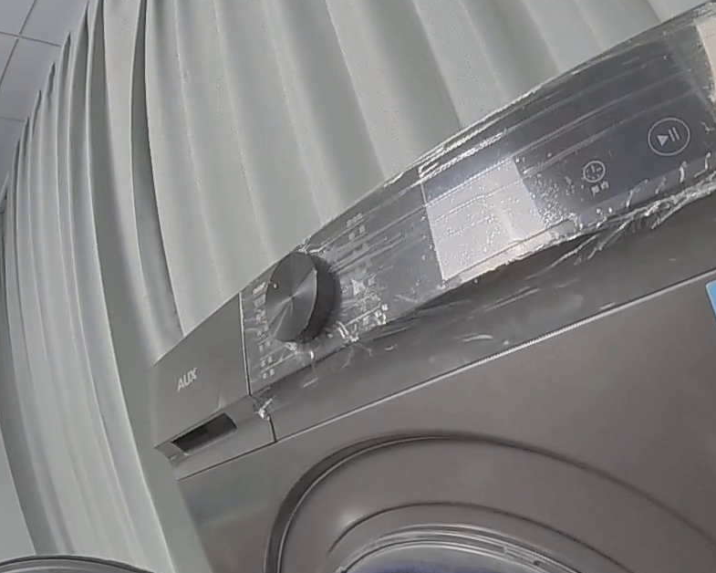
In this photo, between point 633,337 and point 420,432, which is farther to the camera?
point 420,432

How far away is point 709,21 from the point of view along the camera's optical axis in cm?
17.2

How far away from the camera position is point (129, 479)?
147.9 centimetres

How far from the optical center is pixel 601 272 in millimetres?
203

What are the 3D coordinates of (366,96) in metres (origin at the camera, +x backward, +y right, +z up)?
(-1.032, 0.005, 0.412)

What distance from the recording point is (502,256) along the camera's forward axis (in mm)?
230

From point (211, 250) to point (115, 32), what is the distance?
3.981ft

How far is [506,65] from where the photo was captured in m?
0.788

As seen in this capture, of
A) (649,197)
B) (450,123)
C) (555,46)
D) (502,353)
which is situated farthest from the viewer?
(450,123)

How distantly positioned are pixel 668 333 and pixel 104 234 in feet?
5.700

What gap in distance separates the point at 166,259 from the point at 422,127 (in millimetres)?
933

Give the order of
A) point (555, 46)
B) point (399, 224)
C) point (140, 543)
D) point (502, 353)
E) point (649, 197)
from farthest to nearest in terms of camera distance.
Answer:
point (140, 543) → point (555, 46) → point (399, 224) → point (502, 353) → point (649, 197)

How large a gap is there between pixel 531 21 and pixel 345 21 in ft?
1.546

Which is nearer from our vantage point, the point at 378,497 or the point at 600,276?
the point at 600,276

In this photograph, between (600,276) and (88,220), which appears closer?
(600,276)

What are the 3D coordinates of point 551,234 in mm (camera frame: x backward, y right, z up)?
(-212, 89, 27)

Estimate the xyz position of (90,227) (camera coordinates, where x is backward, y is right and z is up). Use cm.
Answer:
(-164.2, -93.4, 21.9)

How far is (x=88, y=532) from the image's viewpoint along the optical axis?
184.8 centimetres

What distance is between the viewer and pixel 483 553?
0.249 metres

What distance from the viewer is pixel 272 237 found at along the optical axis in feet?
3.835

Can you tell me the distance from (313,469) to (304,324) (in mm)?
114

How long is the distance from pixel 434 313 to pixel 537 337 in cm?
6.0

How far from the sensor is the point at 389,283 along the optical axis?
28.2 centimetres
